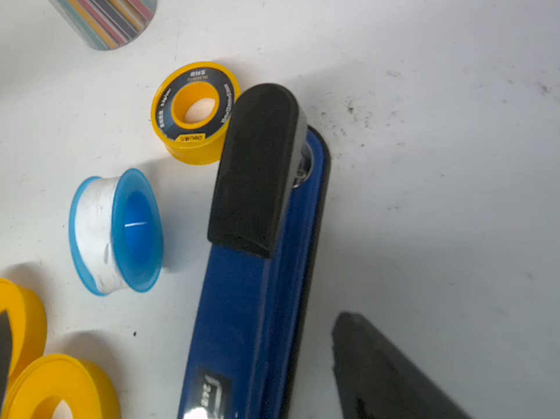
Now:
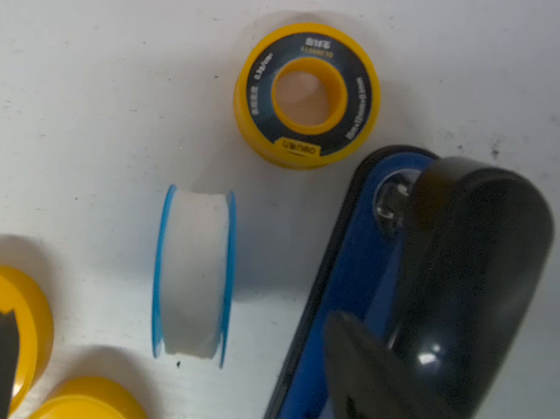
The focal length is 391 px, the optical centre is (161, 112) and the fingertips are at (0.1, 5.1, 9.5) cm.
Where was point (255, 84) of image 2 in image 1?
[161, 109]
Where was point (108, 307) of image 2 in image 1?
[84, 300]
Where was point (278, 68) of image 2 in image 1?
[174, 95]
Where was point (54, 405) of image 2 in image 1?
[31, 372]
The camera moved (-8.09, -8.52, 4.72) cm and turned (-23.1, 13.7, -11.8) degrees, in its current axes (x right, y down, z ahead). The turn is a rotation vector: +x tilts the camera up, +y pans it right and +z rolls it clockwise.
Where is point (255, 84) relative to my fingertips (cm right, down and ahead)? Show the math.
In image 1: (161, 109)
Lens distortion: small
With the camera's turn undone = (161, 109) rotated by (23.1, -13.7, 11.8) degrees = (79, -71)
Disparity in x = 79 - 255 = -176 px
Pixels from centre = 79 - 161 = -82 px
Depth = (focal length · move right - pixels from centre · move ahead) / disparity = (391 · (-8.09) - (-82) · 4.72) / (-176) = (-3163.19 - (-387.04)) / (-176) = -2776.15 / (-176) = 15.8 cm
Right of the camera = (x - centre x) · depth / focal length = (255 - 161) · 15.8 / 391 = 3.8 cm
Down from the camera = (y - centre y) · depth / focal length = (84 - 112) · 15.8 / 391 = -1.1 cm
From the fingertips = (right, down, depth) - fingertips = (3.8, -1.1, 15.8) - (0.1, 5.1, 9.5) = (3.7, -6.2, 6.3) cm
Is that point where the fingertips would close? no
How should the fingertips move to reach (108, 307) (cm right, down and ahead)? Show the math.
In image 1: (84, 300)
Lens distortion: small
With the camera's turn undone = (84, 300) rotated by (23.1, -13.7, 11.8) degrees = (-29, 109)
Disparity in y = 109 - 307 = -198 px
Pixels from centre = 109 - 112 = -3 px
Depth = (focal length · move down - pixels from centre · move ahead) / disparity = (391 · (-8.52) - (-3) · 4.72) / (-198) = (-3331.32 - (-14.16)) / (-198) = -3317.16 / (-198) = 16.8 cm
Right of the camera ≈ -2.3 cm
Down from the camera ≈ 7.8 cm
From the fingertips = (right, down, depth) - fingertips = (-2.3, 7.8, 16.8) - (0.1, 5.1, 9.5) = (-2.4, 2.7, 7.3) cm
Is that point where the fingertips would close? no
